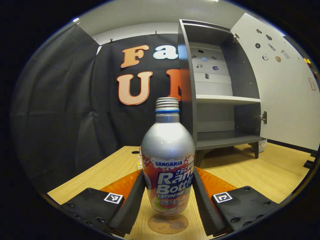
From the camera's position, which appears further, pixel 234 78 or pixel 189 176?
pixel 234 78

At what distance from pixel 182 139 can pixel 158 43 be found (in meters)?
1.117

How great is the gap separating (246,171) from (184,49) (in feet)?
2.234

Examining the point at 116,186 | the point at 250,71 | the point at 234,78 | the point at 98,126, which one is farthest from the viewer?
the point at 98,126

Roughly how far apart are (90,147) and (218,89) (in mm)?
1079

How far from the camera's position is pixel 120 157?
58.5 centimetres

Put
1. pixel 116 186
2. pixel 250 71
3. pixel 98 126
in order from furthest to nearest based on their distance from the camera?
pixel 98 126 > pixel 250 71 > pixel 116 186

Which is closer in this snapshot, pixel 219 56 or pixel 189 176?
pixel 189 176

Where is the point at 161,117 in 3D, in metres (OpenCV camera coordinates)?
(0.002, -0.003, 0.114)

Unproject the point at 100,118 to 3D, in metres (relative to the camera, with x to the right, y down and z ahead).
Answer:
(-0.519, -0.012, 0.819)

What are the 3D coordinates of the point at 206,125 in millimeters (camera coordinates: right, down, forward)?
(286, 39, 616)

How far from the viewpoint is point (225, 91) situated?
1.969ft

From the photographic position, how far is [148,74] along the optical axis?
30.98 inches

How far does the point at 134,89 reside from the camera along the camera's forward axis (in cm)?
81.0

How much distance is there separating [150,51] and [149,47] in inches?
3.34

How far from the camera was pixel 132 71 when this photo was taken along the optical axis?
80.6cm

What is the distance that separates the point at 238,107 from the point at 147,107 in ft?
2.138

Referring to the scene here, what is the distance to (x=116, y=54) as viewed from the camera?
820 millimetres

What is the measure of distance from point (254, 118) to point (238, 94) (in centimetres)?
22.5

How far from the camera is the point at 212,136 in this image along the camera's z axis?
483 mm

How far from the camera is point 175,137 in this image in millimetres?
102

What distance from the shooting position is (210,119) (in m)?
0.610
